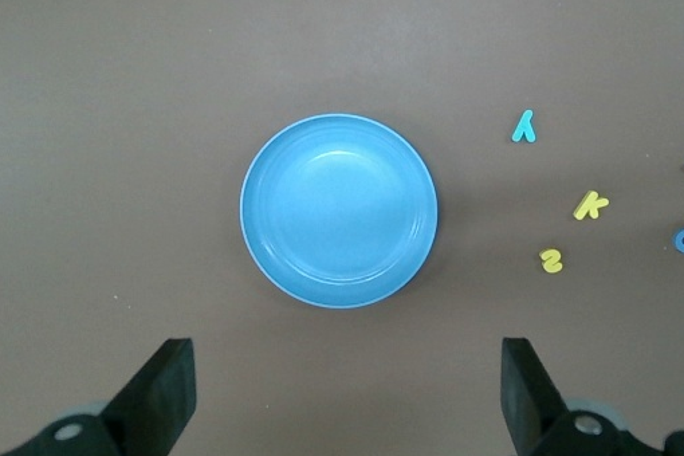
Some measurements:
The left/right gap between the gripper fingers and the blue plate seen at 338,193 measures 35 mm left.
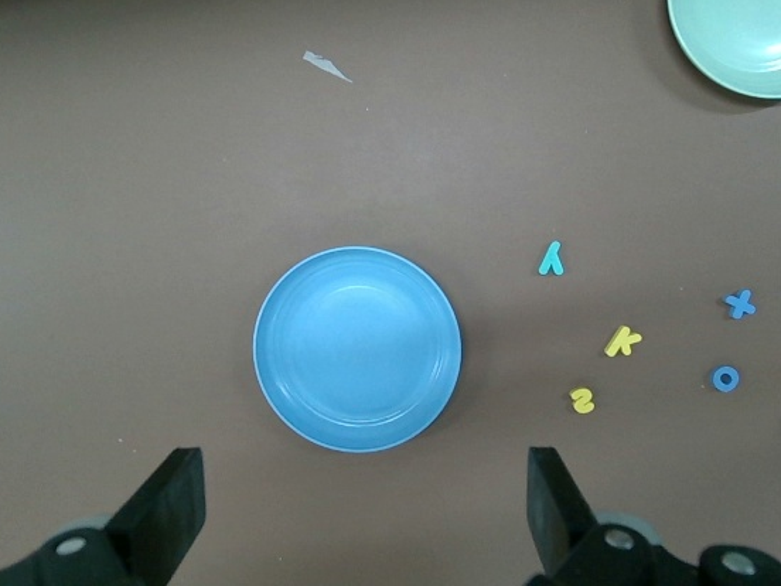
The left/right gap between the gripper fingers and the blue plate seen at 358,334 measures 33 mm left.
